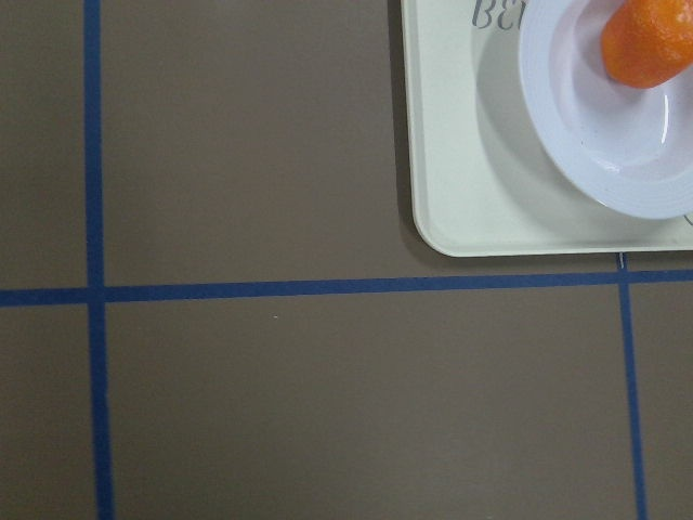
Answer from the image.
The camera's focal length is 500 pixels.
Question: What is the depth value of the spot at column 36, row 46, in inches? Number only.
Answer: 13

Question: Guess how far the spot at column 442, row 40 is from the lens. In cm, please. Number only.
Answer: 39

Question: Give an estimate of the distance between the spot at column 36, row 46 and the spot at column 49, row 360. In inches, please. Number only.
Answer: 8

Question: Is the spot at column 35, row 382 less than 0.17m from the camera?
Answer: No.

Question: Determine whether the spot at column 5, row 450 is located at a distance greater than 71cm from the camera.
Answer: No.

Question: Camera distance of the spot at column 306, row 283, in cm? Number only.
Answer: 35

